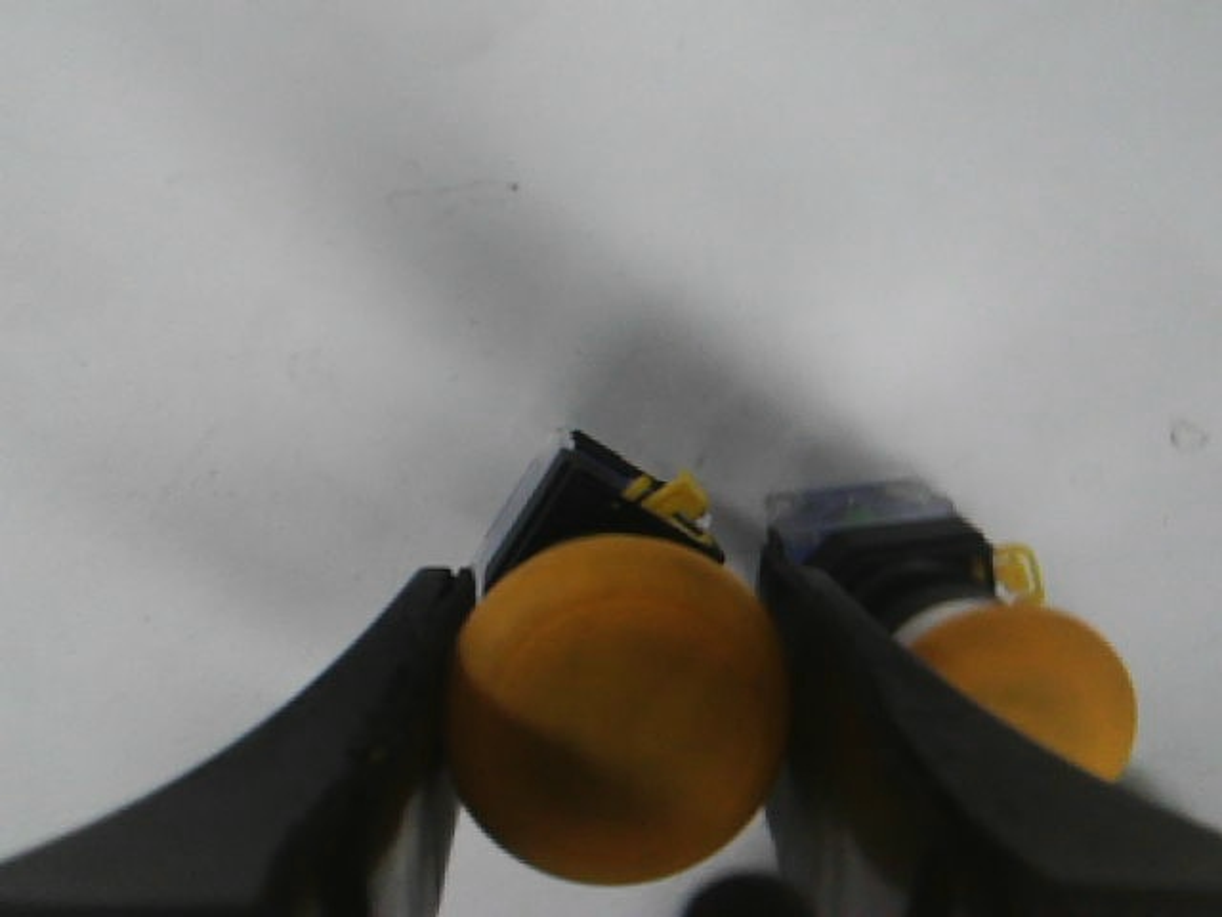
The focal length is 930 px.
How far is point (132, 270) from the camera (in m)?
0.18
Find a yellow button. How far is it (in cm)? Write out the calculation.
Pixel: (617, 717)
Edge pixels: (449, 694), (785, 725)
Size in the image = √((785 − 449)² + (725 − 694)²) = 337 px
True size ≈ 3.8 cm
Depth = focal length × true size / size in the image = 930 × 3.8 / 337 = 10.5 cm
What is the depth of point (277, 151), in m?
0.17
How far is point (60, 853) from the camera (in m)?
0.06
